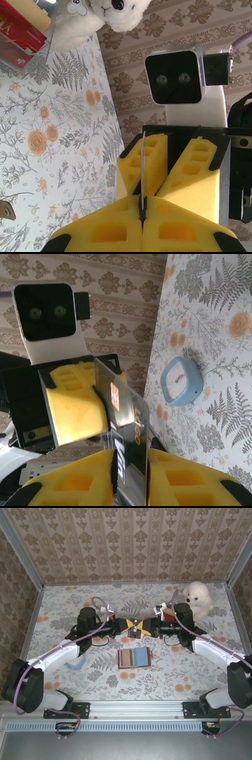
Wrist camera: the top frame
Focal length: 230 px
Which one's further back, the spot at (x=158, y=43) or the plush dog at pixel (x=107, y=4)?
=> The spot at (x=158, y=43).
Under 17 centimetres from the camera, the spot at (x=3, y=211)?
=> No.
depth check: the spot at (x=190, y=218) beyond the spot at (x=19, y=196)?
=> No.
